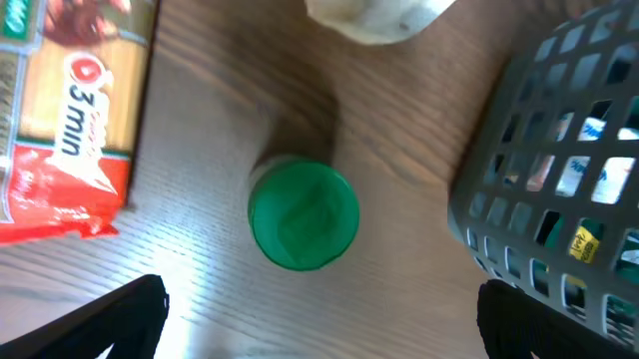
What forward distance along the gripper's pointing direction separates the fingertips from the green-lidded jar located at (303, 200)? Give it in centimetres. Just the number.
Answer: 9.3
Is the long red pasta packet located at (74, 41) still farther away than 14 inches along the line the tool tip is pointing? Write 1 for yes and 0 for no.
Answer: 0
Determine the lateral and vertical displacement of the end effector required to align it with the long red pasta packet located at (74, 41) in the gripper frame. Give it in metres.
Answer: 0.149 to the left / 0.062 up
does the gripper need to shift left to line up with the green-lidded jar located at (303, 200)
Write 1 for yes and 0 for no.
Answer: 1
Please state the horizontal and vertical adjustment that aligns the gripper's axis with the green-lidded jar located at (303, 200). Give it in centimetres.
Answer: 1.0 to the left / 2.1 down
